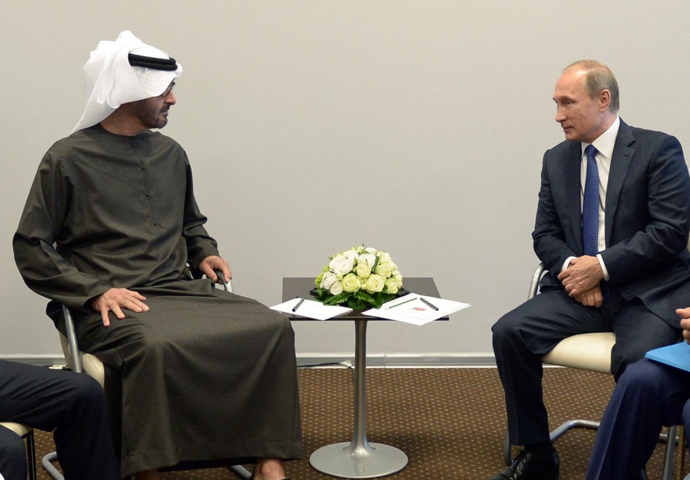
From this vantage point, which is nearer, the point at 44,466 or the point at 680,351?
the point at 680,351

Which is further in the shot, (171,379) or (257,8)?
(257,8)

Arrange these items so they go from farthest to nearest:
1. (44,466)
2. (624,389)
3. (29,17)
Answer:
1. (29,17)
2. (44,466)
3. (624,389)

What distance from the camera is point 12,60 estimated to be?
4.36 meters

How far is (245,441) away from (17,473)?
887 mm

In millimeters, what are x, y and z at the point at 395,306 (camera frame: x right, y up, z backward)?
(173, -227, -3474)

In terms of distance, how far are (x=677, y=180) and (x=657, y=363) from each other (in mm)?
883

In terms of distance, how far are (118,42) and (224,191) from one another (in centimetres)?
124

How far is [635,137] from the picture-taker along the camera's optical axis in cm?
361

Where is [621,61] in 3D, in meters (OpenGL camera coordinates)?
(1.24, 0.80, -4.52)

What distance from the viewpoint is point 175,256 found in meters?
3.62

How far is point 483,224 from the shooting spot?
183 inches

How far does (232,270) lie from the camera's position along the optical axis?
15.2 ft

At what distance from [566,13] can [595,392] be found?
166cm

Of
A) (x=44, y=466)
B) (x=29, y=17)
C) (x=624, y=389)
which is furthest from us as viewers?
(x=29, y=17)

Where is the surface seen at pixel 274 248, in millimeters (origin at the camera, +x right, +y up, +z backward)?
(-324, -39, -4626)

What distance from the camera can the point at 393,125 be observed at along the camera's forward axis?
4534mm

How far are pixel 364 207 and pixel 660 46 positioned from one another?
150cm

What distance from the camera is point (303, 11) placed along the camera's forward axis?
4.40 metres

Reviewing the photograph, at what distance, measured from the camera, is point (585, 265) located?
11.5 feet

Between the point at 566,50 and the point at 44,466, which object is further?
the point at 566,50

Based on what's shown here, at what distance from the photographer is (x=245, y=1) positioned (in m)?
4.37

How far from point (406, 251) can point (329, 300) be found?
1254mm
